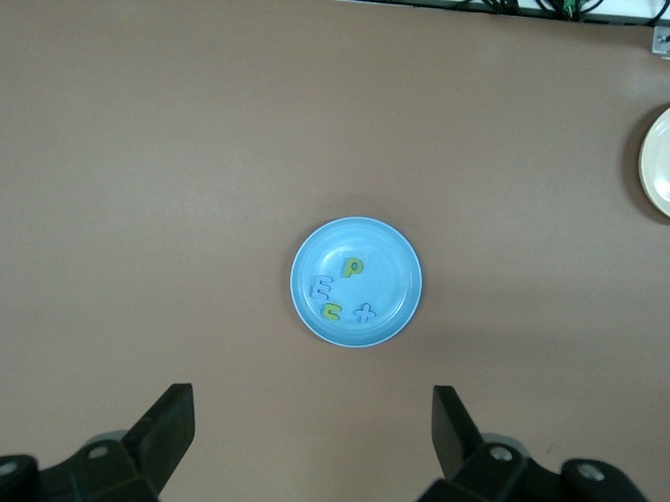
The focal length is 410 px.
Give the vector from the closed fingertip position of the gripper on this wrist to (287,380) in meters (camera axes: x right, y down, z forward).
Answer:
(-0.071, 0.137, 0.481)

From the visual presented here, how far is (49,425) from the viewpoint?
63.6 centimetres

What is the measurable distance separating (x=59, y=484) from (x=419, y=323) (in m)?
0.586

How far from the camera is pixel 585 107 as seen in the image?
64.3 centimetres

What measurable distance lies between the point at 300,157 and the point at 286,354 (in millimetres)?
310

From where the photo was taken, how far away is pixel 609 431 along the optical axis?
668mm

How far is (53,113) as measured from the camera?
0.614 m

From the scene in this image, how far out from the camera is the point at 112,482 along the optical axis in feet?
0.294

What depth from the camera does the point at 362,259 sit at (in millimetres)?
636

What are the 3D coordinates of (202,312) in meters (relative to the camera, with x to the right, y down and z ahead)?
(-0.213, 0.089, 0.636)

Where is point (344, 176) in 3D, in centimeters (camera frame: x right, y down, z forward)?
(1.0, -12.4, 63.4)

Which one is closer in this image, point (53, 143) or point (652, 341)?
point (53, 143)

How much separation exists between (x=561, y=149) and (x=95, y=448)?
0.718m

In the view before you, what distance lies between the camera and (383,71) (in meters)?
0.629

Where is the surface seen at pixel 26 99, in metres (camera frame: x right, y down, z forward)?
(-0.473, -0.237, 0.612)

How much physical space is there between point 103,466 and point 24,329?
68.6cm

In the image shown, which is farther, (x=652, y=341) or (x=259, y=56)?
(x=652, y=341)

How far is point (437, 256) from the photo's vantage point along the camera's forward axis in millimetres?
645

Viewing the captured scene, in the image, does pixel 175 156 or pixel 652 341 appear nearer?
pixel 175 156

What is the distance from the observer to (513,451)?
0.105 metres

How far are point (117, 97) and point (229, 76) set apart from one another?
0.572 ft

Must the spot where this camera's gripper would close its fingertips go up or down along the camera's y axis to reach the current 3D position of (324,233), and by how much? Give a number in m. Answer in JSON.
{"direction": "up", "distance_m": 0.095}

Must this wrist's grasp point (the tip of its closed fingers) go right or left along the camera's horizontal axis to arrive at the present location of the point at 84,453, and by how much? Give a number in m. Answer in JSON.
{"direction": "left", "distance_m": 0.054}

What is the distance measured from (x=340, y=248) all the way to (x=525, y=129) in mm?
349

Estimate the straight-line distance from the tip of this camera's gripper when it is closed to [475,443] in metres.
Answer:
0.071
